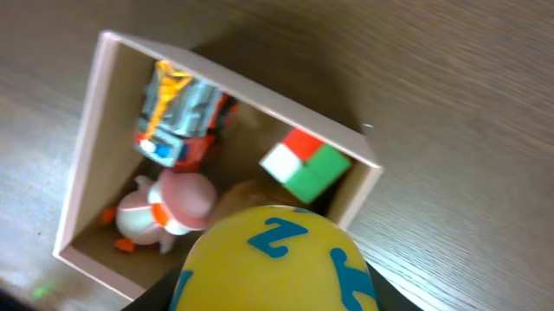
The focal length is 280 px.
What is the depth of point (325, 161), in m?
0.213
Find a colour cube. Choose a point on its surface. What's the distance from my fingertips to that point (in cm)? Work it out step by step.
Where the fingertips would meet: at (273, 257), depth ~ 9.5 cm
Colour cube: at (303, 162), depth ~ 21.7 cm
Forward = object depth - fingertip depth = 21.7 - 9.5 = 12.2 cm
Right of the fingertips ~ 2.2 cm
Down from the fingertips ~ -2.8 cm
Total distance = sqrt(forward**2 + right**2 + down**2) = sqrt(12.2**2 + 2.2**2 + (-2.8)**2) = 12.7 cm
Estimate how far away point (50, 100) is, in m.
0.315
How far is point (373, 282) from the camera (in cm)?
6.6
